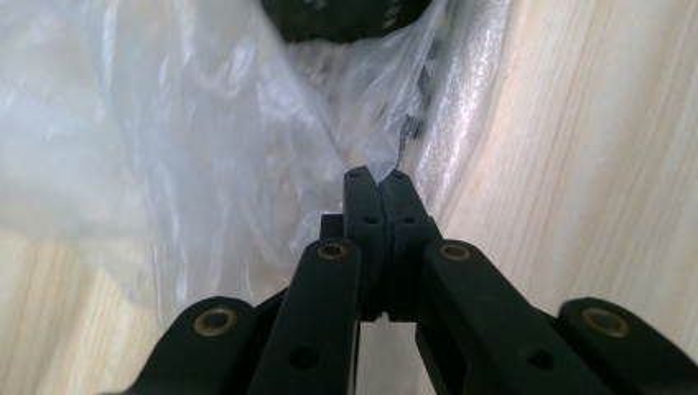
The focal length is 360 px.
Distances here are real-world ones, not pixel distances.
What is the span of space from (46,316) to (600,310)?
0.146 m

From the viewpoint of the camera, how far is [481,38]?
0.331 feet

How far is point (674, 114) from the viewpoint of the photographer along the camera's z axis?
0.372 feet

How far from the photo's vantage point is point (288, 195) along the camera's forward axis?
10.2 centimetres

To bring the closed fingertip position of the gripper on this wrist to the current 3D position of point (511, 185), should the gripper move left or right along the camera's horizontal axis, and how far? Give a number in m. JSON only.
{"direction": "right", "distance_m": 0.041}

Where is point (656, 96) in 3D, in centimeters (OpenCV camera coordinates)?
(9.8, -3.3, 11.3)

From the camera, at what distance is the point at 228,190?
10.1 cm

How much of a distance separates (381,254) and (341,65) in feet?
0.181

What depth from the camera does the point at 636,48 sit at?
0.373 ft

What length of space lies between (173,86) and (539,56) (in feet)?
0.366

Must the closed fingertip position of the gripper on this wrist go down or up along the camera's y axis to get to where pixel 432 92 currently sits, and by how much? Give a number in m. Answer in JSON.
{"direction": "up", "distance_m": 0.031}

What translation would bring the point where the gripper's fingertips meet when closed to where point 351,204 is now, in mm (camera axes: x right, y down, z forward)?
(-9, 0, -25)

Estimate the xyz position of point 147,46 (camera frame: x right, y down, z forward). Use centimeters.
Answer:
(-5.6, -4.2, 9.8)

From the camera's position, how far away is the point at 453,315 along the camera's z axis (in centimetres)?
6.2

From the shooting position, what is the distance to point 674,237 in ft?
0.369

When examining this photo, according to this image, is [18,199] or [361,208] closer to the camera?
[361,208]

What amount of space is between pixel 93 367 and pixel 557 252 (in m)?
0.149

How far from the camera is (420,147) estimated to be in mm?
99

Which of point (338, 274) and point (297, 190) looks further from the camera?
point (297, 190)

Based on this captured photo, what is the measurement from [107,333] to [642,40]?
19.3 cm

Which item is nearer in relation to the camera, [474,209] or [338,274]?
[338,274]

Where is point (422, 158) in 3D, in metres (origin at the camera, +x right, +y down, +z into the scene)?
(0.021, -0.011, 0.101)

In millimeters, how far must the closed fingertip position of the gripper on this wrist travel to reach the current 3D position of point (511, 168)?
43

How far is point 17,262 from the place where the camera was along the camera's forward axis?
110 millimetres

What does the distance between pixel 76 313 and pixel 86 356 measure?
1.4cm
